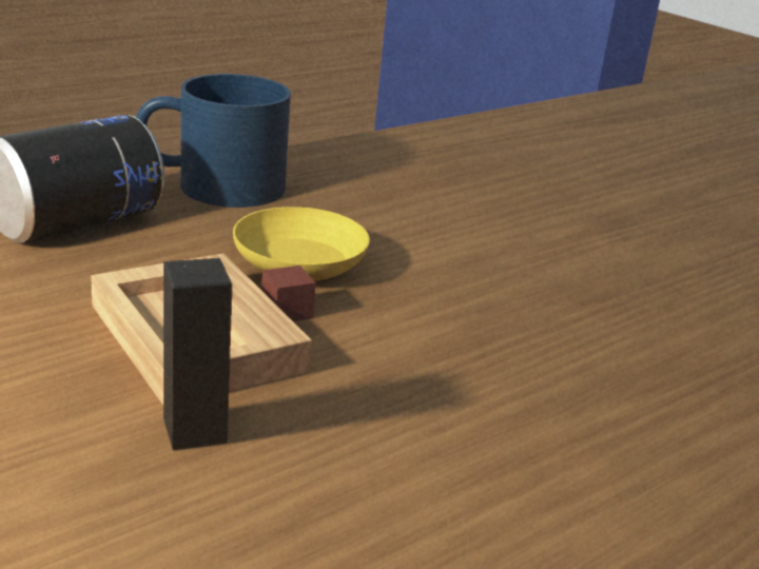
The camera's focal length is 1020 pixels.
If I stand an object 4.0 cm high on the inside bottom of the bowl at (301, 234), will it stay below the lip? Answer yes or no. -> No
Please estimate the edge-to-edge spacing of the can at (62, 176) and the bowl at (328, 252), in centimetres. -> 6.8 cm
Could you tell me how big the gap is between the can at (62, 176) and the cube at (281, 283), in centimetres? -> 13.9 cm
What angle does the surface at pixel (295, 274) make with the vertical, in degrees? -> 90 degrees
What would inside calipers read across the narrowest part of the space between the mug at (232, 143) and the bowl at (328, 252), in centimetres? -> 5.8 cm
